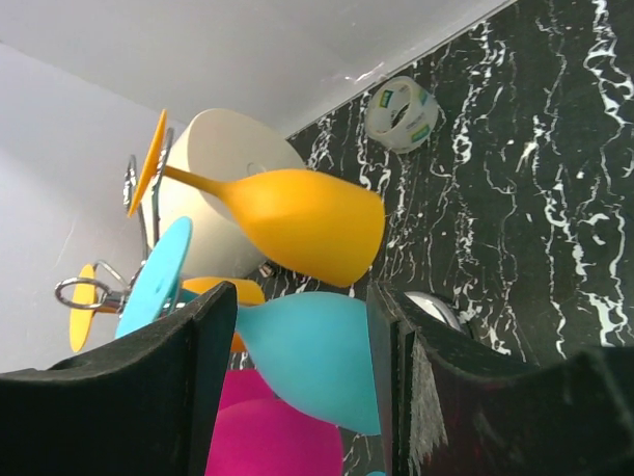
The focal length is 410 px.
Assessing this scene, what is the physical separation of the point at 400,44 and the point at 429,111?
162 mm

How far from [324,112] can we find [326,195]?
0.53 m

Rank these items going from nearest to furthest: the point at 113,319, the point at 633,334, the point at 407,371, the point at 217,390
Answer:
the point at 407,371
the point at 217,390
the point at 633,334
the point at 113,319

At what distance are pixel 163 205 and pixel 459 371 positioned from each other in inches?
23.21

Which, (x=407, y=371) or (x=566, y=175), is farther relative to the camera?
(x=566, y=175)

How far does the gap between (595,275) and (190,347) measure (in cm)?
37.3

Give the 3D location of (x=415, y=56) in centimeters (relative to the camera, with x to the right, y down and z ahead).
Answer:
(15.1, -27.7, 62.1)

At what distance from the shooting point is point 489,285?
424mm

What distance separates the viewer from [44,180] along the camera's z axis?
2.397ft

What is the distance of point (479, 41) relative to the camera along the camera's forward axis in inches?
20.81

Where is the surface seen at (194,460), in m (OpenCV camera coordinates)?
(-0.029, 0.053, 0.096)

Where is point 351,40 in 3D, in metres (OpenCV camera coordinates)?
(0.054, -0.311, 0.643)

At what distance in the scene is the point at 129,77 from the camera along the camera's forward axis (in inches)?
30.97

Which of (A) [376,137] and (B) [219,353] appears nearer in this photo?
(B) [219,353]

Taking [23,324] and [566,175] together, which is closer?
[566,175]

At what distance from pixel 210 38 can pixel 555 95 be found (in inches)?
20.82

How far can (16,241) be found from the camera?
0.69 m

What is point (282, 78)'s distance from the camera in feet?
2.44

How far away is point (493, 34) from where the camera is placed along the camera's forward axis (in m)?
0.51

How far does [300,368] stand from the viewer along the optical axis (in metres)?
0.23

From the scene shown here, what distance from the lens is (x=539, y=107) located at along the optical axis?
17.13 inches

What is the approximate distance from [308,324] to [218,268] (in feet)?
1.50

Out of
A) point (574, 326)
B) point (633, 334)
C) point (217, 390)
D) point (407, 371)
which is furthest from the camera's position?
point (574, 326)
